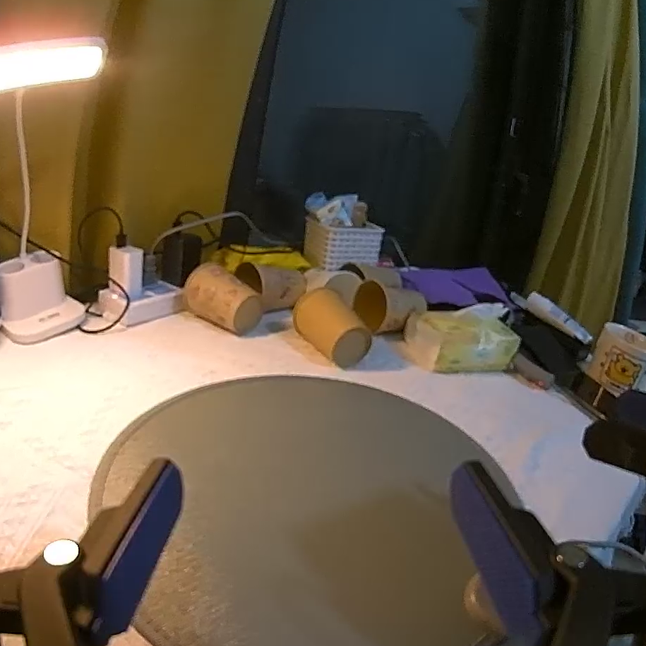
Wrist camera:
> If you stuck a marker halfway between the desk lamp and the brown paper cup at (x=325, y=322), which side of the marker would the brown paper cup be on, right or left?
right
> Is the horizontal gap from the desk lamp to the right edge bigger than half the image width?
yes
